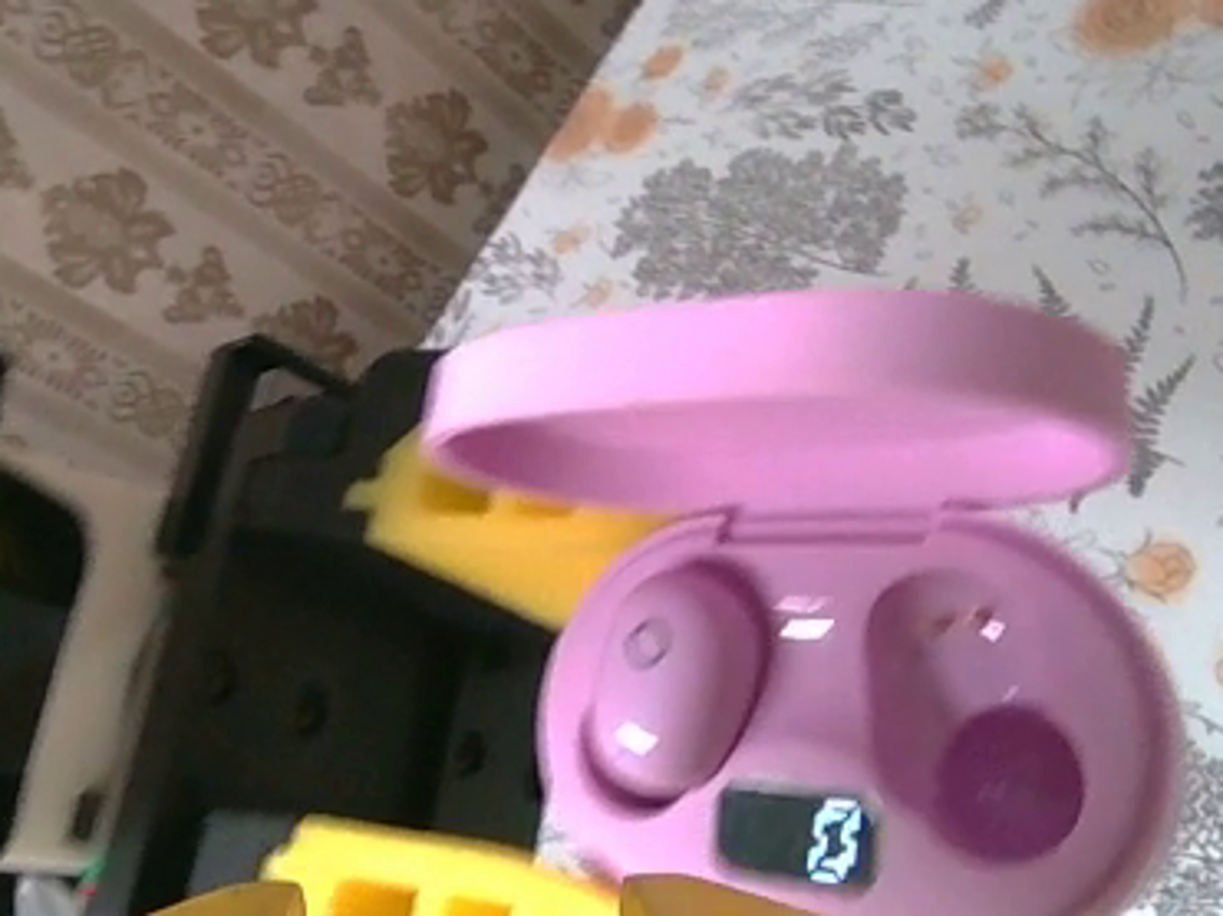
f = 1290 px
| the pink earbud at (x=677, y=687) length | 2.2 centimeters |
| the pink earbud at (x=677, y=687) breadth | 1.5 centimeters |
| shallower of the case at (x=845, y=696) and the lid at (x=713, y=397) | the lid |
